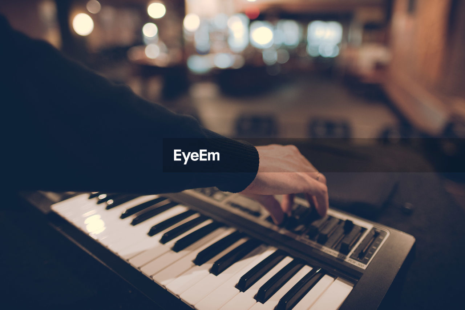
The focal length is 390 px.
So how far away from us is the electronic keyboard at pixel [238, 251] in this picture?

48.9cm

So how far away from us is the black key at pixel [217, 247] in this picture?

49.4cm

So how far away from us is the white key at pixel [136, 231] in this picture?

53.2cm

